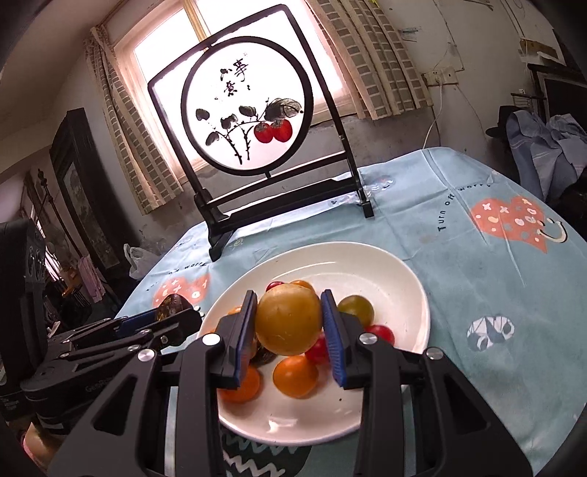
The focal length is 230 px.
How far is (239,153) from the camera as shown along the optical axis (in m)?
0.450

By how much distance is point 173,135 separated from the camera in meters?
0.424

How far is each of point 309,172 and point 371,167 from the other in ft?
1.831

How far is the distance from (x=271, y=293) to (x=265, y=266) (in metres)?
0.217

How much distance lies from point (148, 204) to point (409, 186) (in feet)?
3.843

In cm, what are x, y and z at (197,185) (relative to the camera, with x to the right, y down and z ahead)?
(-21.8, -12.6, 48.4)

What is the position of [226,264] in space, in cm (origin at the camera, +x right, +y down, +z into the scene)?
(-12.6, 4.9, 42.9)

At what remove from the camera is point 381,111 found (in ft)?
2.263

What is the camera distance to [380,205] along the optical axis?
399mm

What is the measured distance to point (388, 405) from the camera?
45 millimetres

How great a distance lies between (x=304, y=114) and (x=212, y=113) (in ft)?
0.660

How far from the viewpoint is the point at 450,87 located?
0.695m

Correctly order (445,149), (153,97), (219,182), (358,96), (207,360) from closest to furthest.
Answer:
1. (207,360)
2. (153,97)
3. (445,149)
4. (358,96)
5. (219,182)

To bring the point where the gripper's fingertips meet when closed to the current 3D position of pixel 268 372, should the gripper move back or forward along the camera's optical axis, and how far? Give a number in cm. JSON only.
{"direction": "forward", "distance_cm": 7.2}

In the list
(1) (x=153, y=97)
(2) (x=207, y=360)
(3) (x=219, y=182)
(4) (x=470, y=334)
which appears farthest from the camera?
(3) (x=219, y=182)

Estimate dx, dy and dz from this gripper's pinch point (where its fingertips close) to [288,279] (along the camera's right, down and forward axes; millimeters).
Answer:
(-4, 19, 184)

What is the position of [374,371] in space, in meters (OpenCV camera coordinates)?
(0.027, 0.042, 0.060)

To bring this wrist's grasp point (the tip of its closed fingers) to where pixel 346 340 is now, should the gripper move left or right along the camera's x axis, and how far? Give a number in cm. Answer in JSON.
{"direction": "right", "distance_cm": 2.0}

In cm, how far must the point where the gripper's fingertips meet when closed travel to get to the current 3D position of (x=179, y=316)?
8.1

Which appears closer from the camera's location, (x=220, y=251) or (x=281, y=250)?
(x=281, y=250)

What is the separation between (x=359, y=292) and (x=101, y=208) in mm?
1686

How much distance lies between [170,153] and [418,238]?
4.263 feet

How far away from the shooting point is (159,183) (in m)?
1.078

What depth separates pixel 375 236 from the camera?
0.334 m

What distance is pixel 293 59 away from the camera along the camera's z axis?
0.980 ft

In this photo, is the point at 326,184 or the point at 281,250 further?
the point at 326,184
